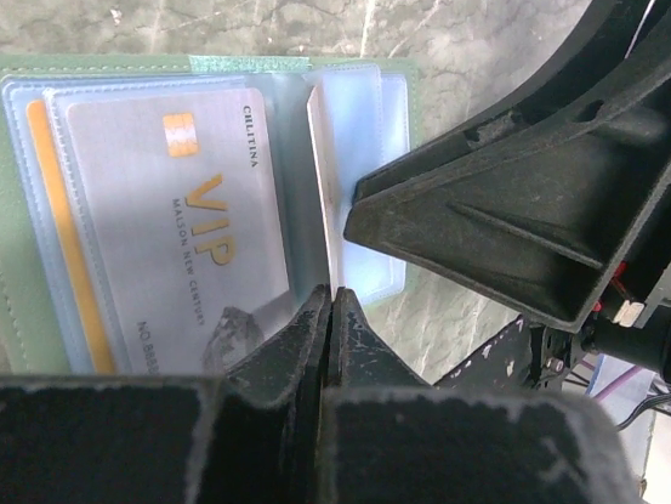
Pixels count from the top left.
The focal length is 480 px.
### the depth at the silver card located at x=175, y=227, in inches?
5.5 in

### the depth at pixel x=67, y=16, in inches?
4.6 in

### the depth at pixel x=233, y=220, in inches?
5.9 in

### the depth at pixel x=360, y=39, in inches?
7.0 in

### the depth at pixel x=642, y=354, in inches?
13.7 in

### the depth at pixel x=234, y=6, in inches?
5.7 in

